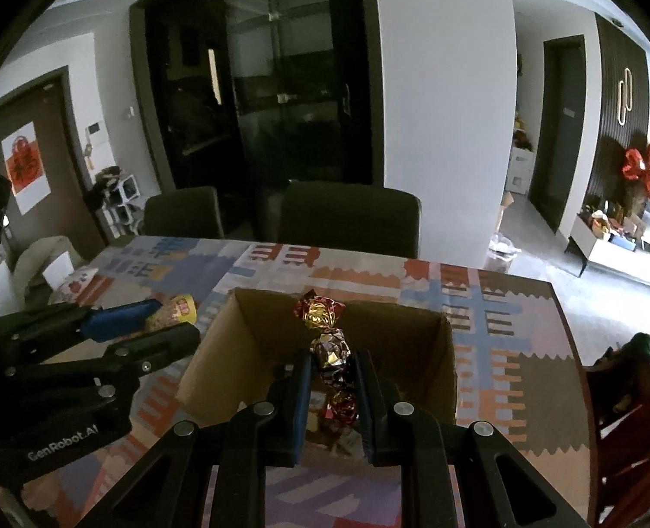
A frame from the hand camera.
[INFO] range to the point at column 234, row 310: 287mm
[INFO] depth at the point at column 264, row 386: 340mm
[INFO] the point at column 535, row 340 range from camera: 346mm
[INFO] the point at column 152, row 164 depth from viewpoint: 1548mm
